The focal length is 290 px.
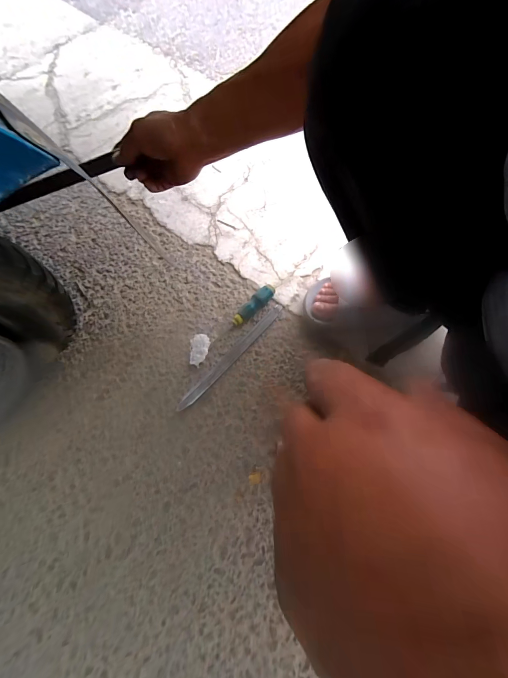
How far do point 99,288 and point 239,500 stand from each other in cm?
47.3

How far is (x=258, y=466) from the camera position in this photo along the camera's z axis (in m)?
0.482

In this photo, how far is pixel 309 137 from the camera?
0.273 metres

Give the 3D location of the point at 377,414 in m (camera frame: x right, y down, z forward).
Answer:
(0.037, 0.023, 0.089)

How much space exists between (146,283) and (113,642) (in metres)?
0.562

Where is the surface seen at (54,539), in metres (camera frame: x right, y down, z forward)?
(-0.299, 0.300, 0.439)

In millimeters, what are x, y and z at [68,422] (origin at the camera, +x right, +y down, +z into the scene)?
(-317, 142, 503)

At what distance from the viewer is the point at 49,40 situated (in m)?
0.855

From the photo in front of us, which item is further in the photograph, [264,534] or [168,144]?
[264,534]

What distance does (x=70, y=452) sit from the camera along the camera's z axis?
1.591 feet

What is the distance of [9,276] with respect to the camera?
322 millimetres

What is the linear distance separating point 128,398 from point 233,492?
23.8cm

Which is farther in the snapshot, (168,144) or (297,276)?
(297,276)

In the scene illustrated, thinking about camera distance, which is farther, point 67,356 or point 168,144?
point 67,356

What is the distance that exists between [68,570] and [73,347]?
346mm

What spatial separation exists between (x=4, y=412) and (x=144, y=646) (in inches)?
16.10

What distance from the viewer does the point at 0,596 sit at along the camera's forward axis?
0.417 m

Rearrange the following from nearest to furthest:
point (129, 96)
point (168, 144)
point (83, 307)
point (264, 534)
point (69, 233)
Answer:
point (168, 144) → point (264, 534) → point (83, 307) → point (69, 233) → point (129, 96)

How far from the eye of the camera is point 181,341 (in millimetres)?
554

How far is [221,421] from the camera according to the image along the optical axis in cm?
50.5

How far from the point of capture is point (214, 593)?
0.424m

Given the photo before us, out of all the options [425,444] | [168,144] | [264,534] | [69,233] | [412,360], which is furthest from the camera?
[69,233]

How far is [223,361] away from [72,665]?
46.0cm
